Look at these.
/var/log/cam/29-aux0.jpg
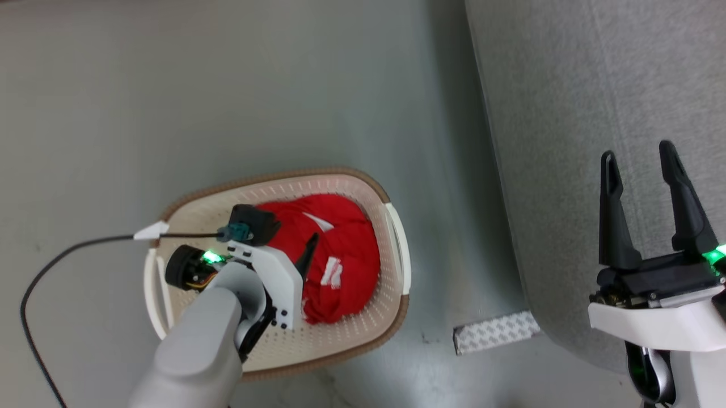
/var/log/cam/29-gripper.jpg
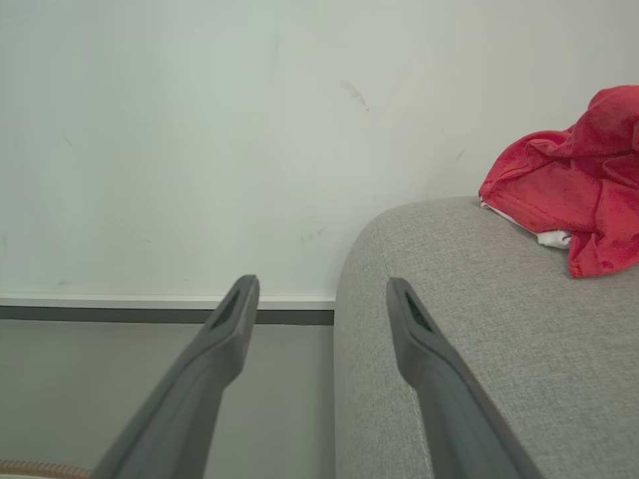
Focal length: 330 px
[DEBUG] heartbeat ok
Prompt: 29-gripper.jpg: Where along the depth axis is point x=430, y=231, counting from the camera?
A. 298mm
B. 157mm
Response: A

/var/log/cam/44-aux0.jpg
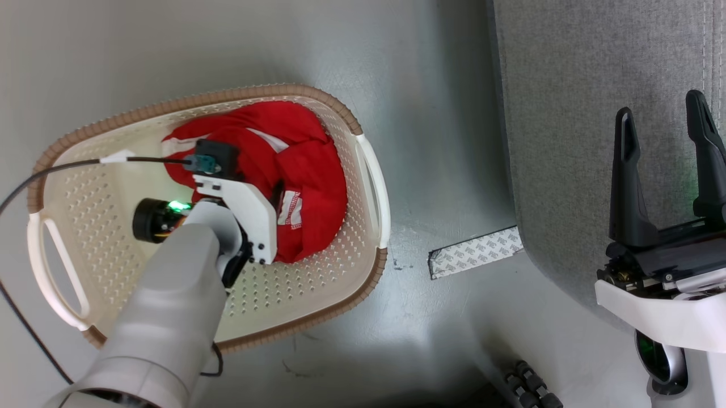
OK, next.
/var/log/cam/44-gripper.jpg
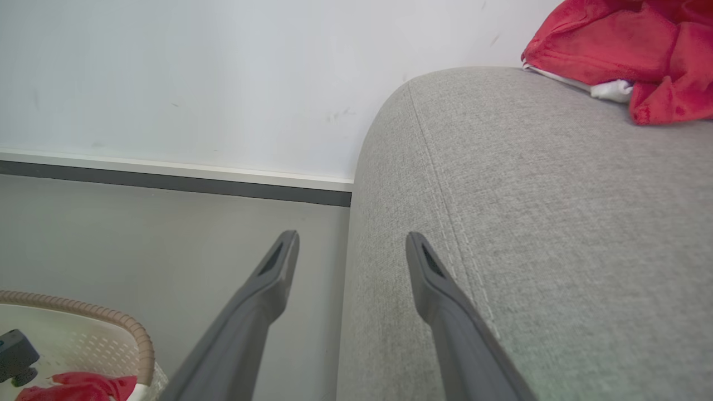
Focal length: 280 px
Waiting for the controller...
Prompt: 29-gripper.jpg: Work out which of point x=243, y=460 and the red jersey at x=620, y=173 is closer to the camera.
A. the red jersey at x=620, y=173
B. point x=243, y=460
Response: A

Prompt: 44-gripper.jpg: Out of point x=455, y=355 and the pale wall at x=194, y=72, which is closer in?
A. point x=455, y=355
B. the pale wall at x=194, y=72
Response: A

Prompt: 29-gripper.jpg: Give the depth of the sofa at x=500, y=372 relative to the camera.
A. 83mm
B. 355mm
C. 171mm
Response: C

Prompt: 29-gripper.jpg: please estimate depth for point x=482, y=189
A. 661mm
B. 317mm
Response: B

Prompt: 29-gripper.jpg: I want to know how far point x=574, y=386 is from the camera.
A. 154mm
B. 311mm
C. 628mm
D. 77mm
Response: A

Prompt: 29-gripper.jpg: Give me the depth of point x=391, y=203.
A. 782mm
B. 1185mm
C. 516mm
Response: C

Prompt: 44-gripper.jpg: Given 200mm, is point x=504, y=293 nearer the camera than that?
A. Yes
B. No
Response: A

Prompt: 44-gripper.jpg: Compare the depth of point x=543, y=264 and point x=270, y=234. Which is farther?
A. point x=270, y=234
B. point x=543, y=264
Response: A

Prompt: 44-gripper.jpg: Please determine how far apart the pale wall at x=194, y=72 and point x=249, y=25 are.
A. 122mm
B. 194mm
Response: A

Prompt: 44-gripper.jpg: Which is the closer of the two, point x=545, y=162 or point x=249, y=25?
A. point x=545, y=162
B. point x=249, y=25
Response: A

